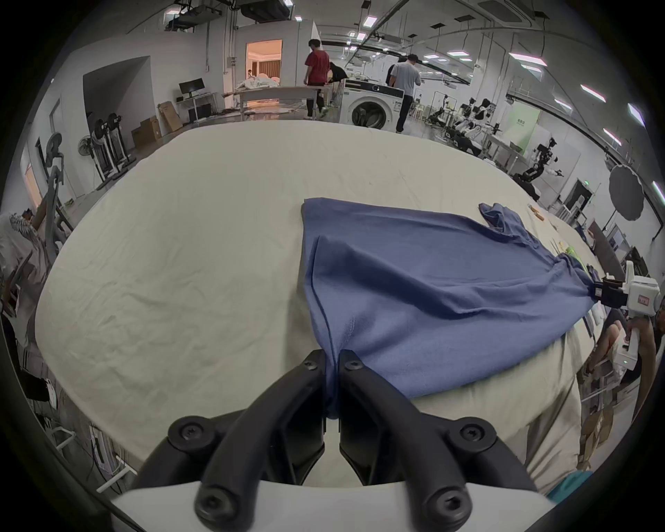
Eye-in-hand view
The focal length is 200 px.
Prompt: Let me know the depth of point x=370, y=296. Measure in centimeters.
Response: 19.6 centimeters.

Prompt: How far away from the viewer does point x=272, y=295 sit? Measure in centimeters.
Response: 21.9 centimeters.

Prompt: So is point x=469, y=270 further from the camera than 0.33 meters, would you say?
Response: No.

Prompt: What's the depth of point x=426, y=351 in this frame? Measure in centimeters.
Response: 16.4 centimeters.

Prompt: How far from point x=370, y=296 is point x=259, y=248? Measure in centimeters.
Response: 16.2 centimeters.

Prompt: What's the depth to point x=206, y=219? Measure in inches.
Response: 11.1 inches.

